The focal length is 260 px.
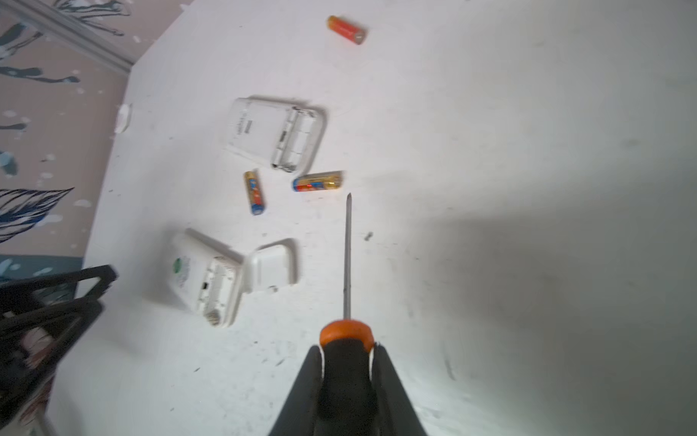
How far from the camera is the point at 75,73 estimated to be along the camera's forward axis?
0.578 metres

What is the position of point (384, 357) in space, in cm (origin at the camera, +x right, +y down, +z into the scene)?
(1.1, 3.9, 7.8)

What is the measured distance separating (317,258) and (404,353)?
0.082 m

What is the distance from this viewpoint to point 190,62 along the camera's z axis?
401 mm

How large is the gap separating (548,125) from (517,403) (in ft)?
0.395

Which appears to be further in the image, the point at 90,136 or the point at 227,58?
the point at 90,136

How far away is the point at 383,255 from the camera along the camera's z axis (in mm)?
160

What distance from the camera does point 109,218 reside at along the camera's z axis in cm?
48.9

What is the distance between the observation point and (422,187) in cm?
15.4

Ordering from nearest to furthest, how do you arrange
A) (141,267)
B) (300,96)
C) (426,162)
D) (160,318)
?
(426,162) < (300,96) < (160,318) < (141,267)

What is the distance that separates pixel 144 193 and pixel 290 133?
34.6 centimetres

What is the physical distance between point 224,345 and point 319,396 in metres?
0.202

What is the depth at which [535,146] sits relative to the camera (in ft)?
0.411

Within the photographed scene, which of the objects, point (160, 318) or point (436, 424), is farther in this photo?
point (160, 318)

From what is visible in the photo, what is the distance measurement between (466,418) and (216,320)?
0.201m

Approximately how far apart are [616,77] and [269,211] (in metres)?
0.229

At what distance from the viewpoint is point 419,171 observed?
0.513 ft

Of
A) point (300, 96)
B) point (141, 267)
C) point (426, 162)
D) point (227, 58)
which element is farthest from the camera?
point (141, 267)

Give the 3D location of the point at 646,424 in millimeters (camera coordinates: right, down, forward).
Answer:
(106, 69, 93)

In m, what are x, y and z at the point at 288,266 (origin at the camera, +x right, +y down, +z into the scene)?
(-0.045, 0.034, 0.195)

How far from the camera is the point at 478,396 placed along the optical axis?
122 millimetres

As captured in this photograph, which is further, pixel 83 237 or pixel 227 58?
pixel 83 237

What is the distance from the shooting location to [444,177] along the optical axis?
0.147 m
